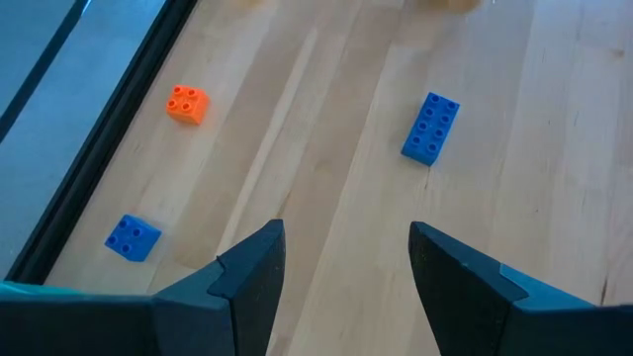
If a plate must go to the right of both the orange block at <188, 103> and the blue block at <438, 113> in the image, which one must it go beside, the orange block at <188, 103> or the blue block at <438, 113>?
1) the orange block
2) the blue block
Answer: 2
If the orange block at <188, 103> tows the blue block at <438, 113> behind it, which way is the pair heading in the image, right or left?
1) left
2) right
Answer: 1
